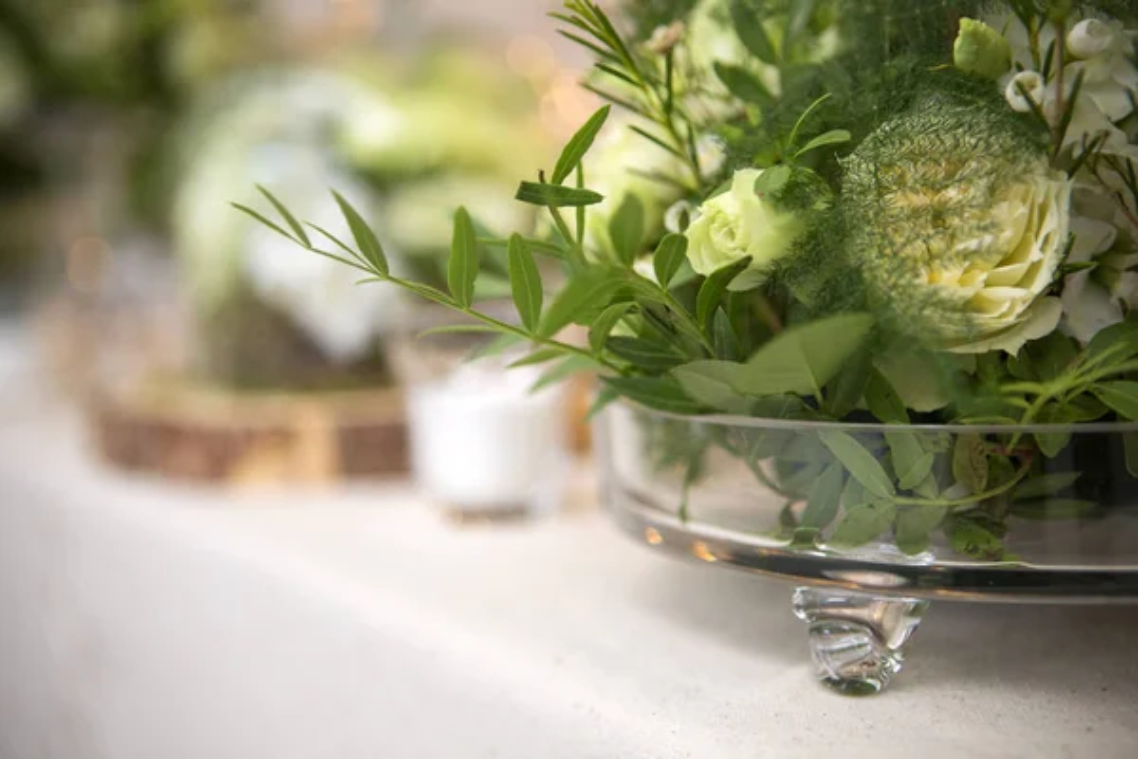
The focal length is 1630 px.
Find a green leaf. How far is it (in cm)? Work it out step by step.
Location: (805, 357)
Opposite edges: (738, 389), (871, 323)
Size in the image = sqrt((871 - 738)^2 + (389 - 323)^2) = 148 px
Physical size ≈ 4.1 cm
Depth = focal length * physical size / size in the image = 1630 * 4.1 / 148 = 45.2 cm
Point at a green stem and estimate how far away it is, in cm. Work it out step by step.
Location: (503, 325)
Opposite edges: (378, 277), (621, 370)
Size in the image = sqrt((621 - 378)^2 + (370 - 277)^2) = 260 px
Physical size ≈ 7.8 cm
Depth = focal length * physical size / size in the image = 1630 * 7.8 / 260 = 48.9 cm
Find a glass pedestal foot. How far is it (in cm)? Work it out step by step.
Location: (856, 636)
Opposite edges: (795, 613), (901, 649)
Size in the image = sqrt((901 - 795)^2 + (649 - 613)^2) = 112 px
Physical size ≈ 3.5 cm
Depth = focal length * physical size / size in the image = 1630 * 3.5 / 112 = 50.9 cm
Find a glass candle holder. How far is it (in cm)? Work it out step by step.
Location: (482, 425)
Opposite edges: (414, 319), (539, 511)
Size in the image = sqrt((539 - 414)^2 + (511 - 319)^2) = 229 px
Physical size ≈ 10.7 cm
Depth = focal length * physical size / size in the image = 1630 * 10.7 / 229 = 76.2 cm
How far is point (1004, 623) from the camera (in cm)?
56.6
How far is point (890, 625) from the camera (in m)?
0.506
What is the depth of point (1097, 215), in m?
0.487
